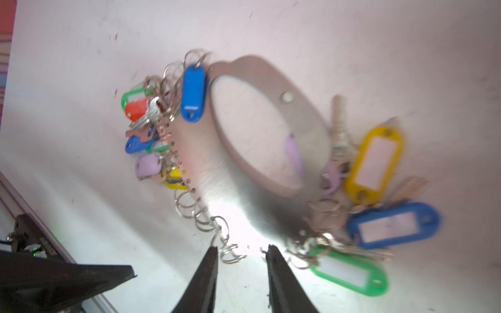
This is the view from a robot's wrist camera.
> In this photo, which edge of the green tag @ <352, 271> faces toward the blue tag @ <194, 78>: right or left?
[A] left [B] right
A
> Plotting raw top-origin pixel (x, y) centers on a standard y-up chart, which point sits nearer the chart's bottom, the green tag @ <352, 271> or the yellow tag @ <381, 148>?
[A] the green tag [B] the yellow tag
B
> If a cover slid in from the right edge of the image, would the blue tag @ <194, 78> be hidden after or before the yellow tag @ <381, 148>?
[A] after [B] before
A
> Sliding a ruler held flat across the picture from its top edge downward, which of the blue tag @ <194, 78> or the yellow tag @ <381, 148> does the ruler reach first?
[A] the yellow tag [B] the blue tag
B
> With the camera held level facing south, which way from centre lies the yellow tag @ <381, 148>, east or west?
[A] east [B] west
B
